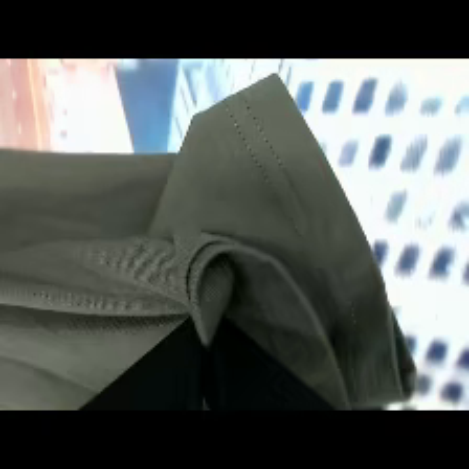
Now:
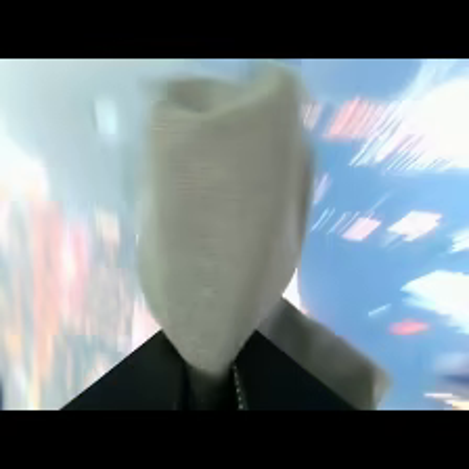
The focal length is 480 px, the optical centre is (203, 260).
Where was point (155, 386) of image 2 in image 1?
on the gripper
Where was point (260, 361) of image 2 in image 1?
on the gripper
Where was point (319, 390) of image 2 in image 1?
on the gripper
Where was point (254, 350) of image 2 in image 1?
on the gripper
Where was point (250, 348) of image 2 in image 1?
on the gripper
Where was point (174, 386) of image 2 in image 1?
on the gripper
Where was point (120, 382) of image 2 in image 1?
on the gripper
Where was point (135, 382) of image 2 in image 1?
on the gripper
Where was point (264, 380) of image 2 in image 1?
on the gripper
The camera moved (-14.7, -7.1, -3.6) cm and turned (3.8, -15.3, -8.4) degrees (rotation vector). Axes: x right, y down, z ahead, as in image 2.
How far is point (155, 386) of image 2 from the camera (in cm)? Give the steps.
In image 1: it moves with the camera, so can't triangulate
Depth ≈ 13.2 cm
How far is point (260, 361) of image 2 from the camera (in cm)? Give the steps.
In image 1: it moves with the camera, so can't triangulate
Depth ≈ 14.7 cm
